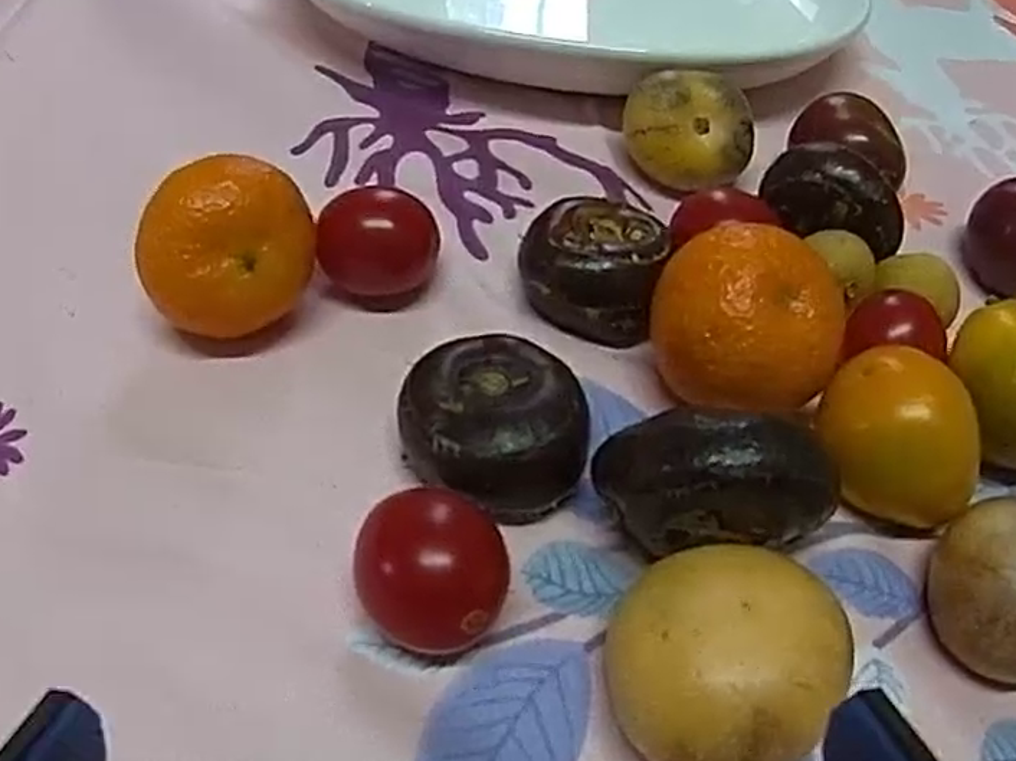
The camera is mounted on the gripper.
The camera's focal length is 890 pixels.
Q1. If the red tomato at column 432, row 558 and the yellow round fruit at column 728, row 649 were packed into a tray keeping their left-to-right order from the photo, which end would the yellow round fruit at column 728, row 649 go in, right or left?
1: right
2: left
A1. 1: right

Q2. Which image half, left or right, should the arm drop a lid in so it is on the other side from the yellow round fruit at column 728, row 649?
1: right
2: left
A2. 2: left

